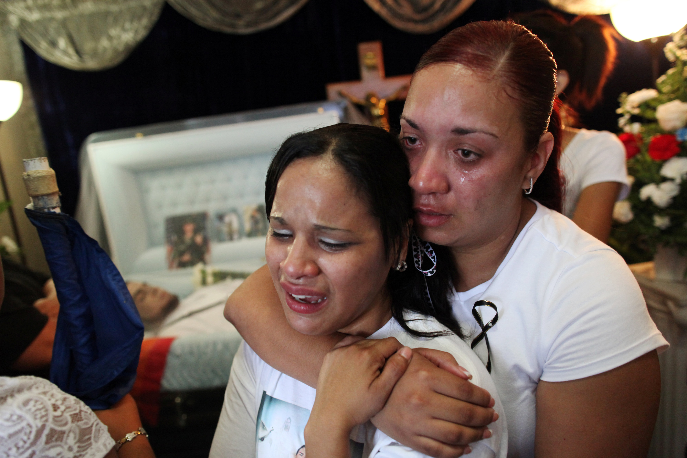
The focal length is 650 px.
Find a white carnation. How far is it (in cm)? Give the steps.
Position in the image: (660, 193)
Edge pixels: (639, 195), (679, 191)
Apparent size = √((679 − 639)² + (195 − 191)²) = 40 px
Actual size ≈ 8.6 cm
Depth = focal length × actual size / apparent size = 650 × 8.6 / 40 = 139.8 cm
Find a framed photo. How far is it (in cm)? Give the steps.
Position in the image: (187, 240)
Edge pixels: (182, 267), (191, 213)
Apparent size = √((191 − 182)² + (267 − 213)²) = 55 px
Actual size ≈ 17.6 cm
Depth = focal length × actual size / apparent size = 650 × 17.6 / 55 = 208.0 cm
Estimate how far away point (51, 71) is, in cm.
242.8
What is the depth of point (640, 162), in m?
1.452
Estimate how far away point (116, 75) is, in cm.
239.7
